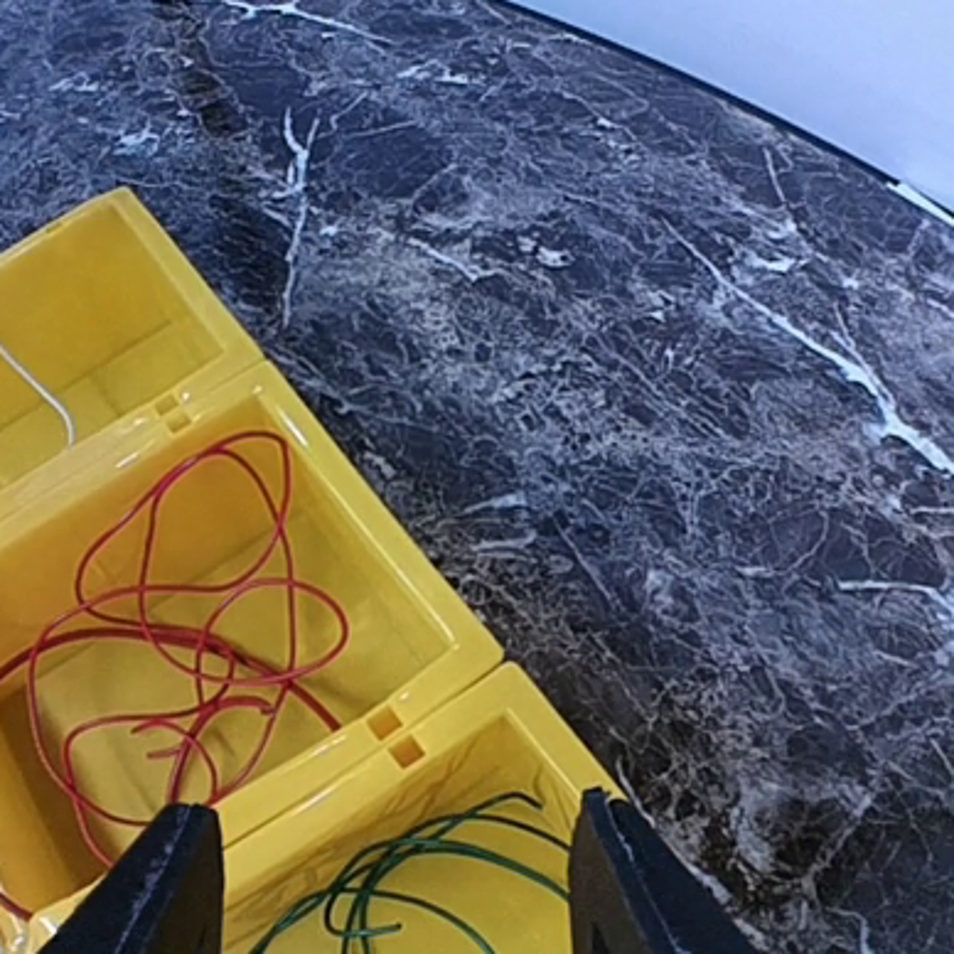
**Question:** The yellow bin at pixel (x=97, y=301): still ahead of the fingertips after they advance 50 centimeters in the direction they face?
**Answer:** No.

**Question:** lateral delta fingertips to the yellow bin at pixel (x=97, y=301)
Give it in cm. Answer in a sentence.
**Answer:** Centering the tool tip on the yellow bin at pixel (x=97, y=301) calls for a sideways translation of 12.7 centimeters to the left.

